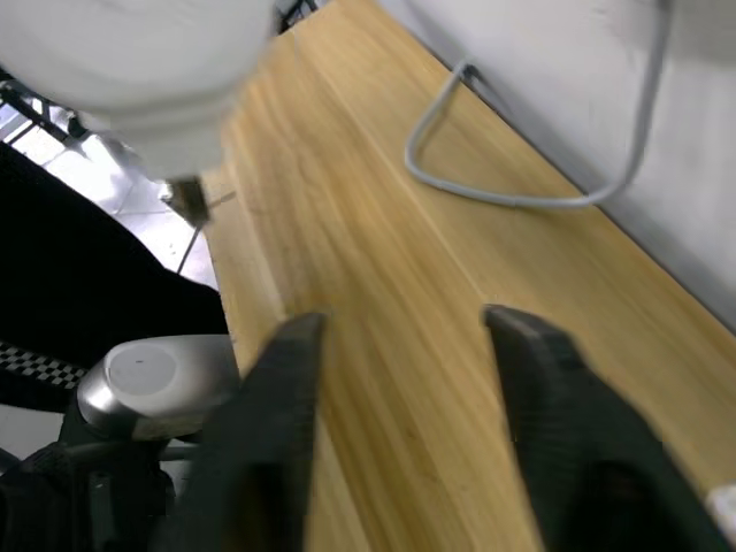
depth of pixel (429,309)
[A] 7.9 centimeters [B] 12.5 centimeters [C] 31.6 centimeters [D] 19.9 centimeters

C

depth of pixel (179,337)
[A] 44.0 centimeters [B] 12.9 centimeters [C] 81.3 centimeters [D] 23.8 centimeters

A

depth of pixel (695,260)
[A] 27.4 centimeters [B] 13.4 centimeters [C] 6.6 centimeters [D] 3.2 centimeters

A

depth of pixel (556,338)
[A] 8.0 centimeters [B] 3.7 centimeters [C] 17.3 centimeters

A

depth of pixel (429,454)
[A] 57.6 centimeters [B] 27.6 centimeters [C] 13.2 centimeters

B

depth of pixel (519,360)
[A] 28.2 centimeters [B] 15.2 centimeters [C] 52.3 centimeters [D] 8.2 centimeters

D

